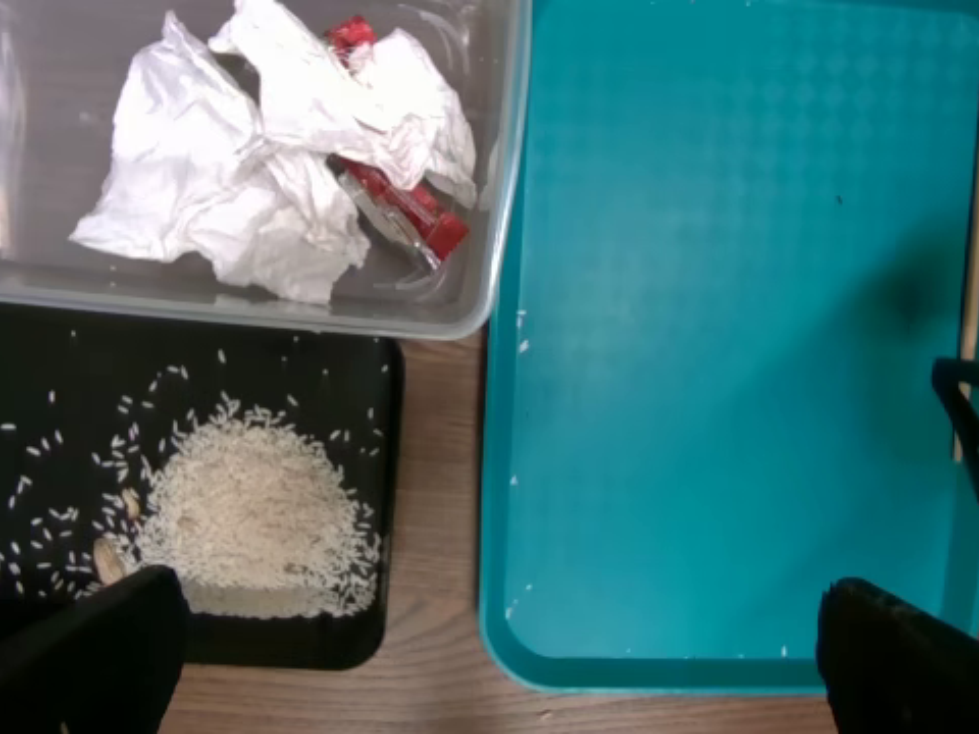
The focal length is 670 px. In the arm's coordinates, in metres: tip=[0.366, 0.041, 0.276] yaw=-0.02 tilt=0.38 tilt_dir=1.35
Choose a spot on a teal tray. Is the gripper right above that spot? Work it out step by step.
Teal tray: pixel (718, 472)
Spot straight below the gripper: (465, 384)
Offset right in the picture ≈ 0.149 m
Offset up in the picture ≈ -0.051 m
Picture right, in the arm's axes = (cos(yaw), sin(yaw)) = (cos(-0.02), sin(-0.02)) = (1.000, -0.020)
Picture up, in the arm's axes = (-sin(yaw), cos(yaw)) = (0.020, 1.000)
Move = offset right × picture right + offset up × picture up = 0.149 × (1.000, -0.020) + (-0.051) × (0.020, 1.000) = (0.148, -0.054) m
New position = tip + move = (0.366, 0.041) + (0.148, -0.054) = (0.514, -0.013) m
Distance to move = √(0.148² + (-0.054)²) = 0.158 m
Lined up (within 0.02 m)? 0.158 ≥ 0.02, so no
